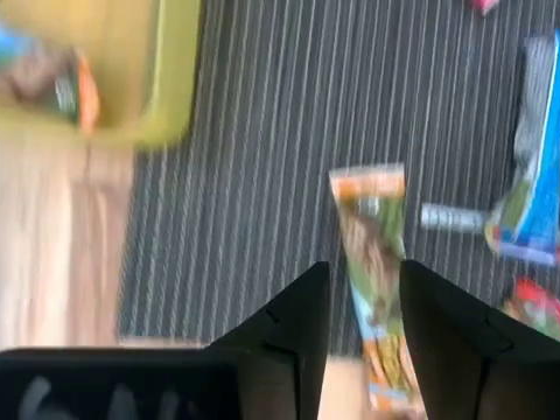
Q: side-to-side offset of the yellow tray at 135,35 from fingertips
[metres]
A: 0.117 m left.
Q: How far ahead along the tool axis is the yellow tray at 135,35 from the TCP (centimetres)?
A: Something like 12.5 cm.
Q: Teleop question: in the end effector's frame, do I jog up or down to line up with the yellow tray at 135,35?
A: The gripper should go up.
